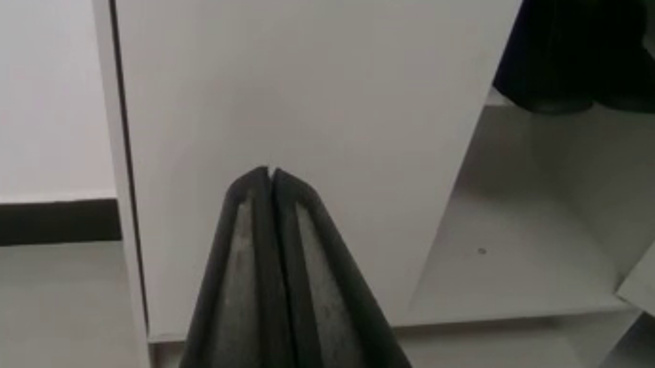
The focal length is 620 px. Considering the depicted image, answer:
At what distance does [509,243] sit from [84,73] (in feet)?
1.764

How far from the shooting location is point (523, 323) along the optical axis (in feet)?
2.772

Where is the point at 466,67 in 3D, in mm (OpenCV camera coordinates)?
(93, -80, 457)

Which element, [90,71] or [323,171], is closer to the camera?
[323,171]

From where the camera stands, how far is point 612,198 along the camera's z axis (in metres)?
0.769

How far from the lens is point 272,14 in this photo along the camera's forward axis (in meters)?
0.385

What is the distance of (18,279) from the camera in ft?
2.582

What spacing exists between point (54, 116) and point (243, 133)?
0.401 meters

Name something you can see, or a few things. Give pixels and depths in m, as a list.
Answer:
- black slippers [585, 48]: 0.628 m

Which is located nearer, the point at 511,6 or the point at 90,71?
the point at 511,6

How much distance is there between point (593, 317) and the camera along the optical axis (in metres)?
0.806

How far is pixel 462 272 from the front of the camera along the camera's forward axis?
2.411ft

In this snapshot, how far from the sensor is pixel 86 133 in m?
0.754

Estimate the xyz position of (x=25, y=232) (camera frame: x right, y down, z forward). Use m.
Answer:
(-0.421, 0.067, 0.814)

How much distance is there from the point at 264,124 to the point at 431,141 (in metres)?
0.134

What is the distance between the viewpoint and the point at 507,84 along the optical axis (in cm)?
58.7

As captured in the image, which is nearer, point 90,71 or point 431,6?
point 431,6

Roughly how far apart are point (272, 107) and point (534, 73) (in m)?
0.274
